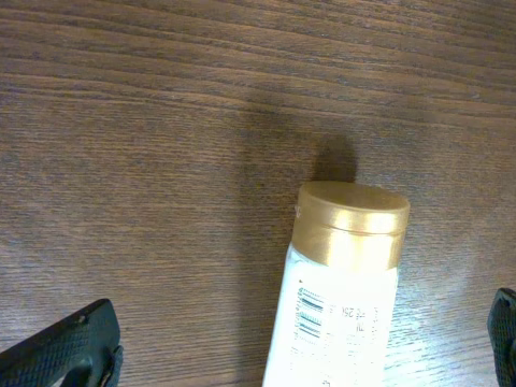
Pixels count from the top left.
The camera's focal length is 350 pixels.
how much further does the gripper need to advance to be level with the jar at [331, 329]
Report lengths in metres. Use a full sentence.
Along where the gripper points, the separation between its tips and the jar is 0.034 meters.

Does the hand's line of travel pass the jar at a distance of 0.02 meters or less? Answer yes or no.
no

